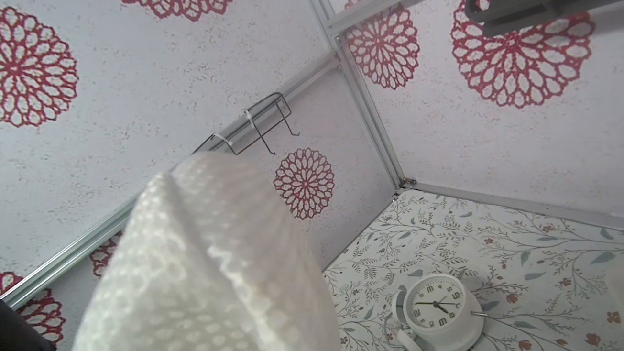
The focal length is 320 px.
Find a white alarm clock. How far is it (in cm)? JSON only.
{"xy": [438, 308], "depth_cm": 49.8}
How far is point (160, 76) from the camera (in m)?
0.622
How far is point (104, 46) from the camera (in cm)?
57.1
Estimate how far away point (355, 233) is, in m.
0.931
